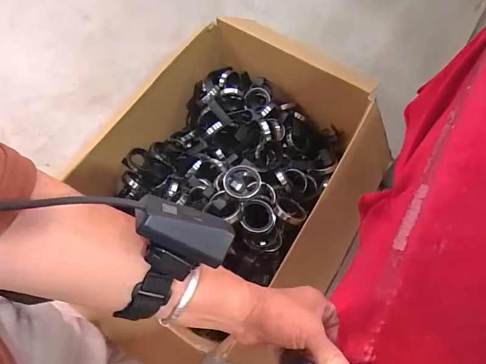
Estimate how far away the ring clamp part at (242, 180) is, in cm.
65.9
